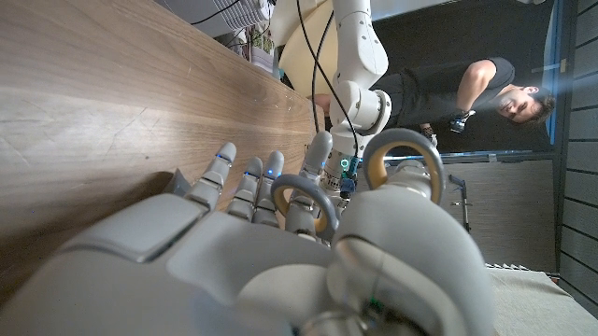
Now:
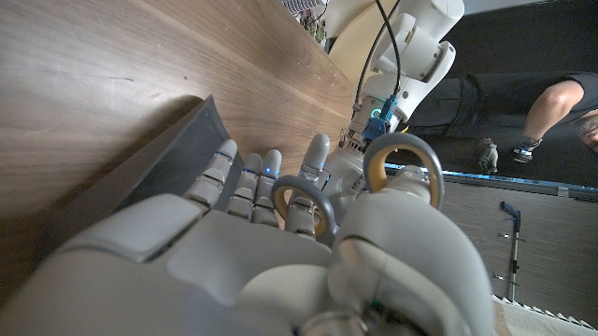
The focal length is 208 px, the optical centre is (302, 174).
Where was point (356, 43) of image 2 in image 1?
[302, 49]
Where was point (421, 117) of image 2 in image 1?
hidden
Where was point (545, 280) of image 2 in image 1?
[490, 233]
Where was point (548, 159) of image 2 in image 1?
[476, 132]
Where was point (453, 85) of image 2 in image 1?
[395, 80]
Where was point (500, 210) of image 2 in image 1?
[449, 182]
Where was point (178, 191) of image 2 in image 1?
hidden
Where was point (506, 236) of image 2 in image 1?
[457, 204]
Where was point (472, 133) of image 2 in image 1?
[416, 120]
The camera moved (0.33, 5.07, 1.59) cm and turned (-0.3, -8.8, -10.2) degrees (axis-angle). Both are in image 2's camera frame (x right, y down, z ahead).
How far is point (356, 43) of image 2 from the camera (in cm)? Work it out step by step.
In image 1: (302, 49)
Lens distortion: small, but non-square pixels can throw off triangulation
Depth ≈ 172.2 cm
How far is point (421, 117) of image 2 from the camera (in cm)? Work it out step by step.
In image 1: hidden, so can't triangulate
Depth ≈ 113.5 cm
